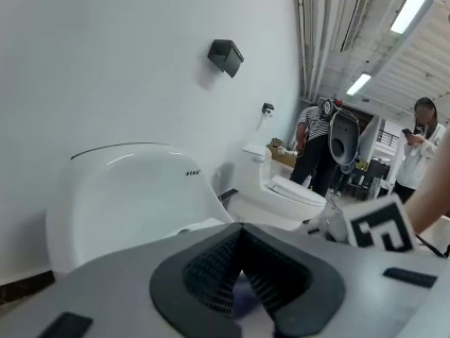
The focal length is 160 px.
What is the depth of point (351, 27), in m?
1.770
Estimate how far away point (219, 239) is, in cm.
8.3
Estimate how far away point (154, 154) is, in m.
0.302
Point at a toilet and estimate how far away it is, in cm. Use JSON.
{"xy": [274, 200], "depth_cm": 106.2}
